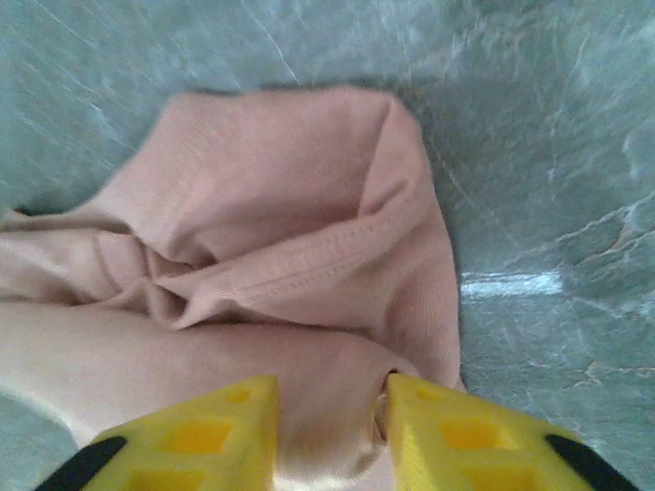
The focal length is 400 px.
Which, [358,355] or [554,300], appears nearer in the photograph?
[358,355]

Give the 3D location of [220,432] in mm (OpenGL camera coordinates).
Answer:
(-20, -34, -71)

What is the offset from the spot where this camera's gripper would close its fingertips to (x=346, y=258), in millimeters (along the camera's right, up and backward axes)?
(3, 31, -5)

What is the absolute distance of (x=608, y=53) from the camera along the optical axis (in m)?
0.09

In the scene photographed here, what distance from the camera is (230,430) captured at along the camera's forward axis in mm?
67

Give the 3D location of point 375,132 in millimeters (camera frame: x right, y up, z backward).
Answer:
(11, 28, -102)

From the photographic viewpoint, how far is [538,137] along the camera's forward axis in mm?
104

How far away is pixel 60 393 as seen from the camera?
13.1 centimetres

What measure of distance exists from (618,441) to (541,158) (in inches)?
4.47

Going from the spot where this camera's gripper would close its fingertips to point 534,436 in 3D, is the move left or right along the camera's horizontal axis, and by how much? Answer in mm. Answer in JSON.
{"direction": "right", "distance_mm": 32}

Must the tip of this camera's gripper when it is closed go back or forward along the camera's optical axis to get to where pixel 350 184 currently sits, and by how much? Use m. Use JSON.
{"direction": "forward", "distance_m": 0.019}

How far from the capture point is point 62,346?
136 mm

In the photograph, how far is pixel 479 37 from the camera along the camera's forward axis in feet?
0.32

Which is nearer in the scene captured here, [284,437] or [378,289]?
[284,437]

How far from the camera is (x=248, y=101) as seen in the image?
11.3 centimetres

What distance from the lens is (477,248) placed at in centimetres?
12.5

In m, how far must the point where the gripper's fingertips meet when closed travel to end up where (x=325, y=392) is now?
0.003

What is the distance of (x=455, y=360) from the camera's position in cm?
13.2

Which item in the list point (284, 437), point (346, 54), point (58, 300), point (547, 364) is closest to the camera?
point (284, 437)

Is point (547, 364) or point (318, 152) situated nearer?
point (318, 152)

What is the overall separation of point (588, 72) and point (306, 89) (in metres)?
0.07

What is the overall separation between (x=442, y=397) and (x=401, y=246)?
4.3 cm

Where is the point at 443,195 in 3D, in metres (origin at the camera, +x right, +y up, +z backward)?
(0.034, 0.014, -0.121)

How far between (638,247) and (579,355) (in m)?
0.04

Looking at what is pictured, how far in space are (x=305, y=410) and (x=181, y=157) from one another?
0.08 metres

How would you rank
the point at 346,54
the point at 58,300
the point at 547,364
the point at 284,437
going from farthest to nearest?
the point at 58,300, the point at 547,364, the point at 346,54, the point at 284,437

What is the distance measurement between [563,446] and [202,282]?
0.10 metres
